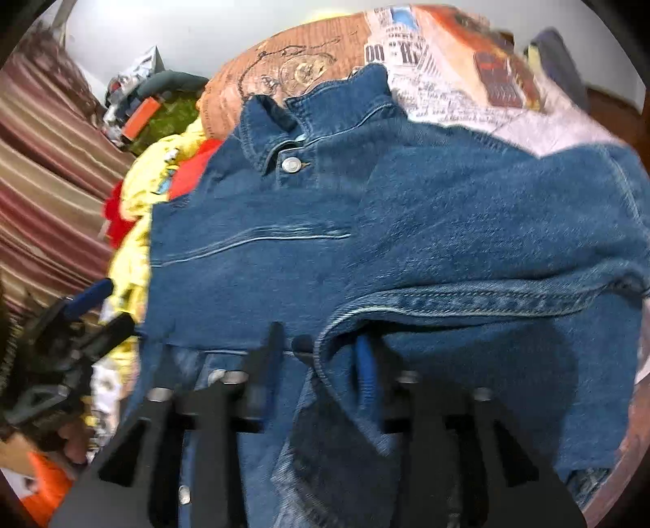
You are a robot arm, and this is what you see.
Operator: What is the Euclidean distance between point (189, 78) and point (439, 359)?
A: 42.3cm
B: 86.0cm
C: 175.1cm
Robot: C
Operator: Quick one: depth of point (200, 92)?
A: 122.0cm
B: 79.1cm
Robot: A
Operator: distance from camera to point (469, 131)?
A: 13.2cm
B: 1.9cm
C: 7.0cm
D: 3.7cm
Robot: A
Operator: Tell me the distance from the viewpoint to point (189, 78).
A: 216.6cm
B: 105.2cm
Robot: B
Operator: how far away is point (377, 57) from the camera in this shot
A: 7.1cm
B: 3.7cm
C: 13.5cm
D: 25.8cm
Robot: D
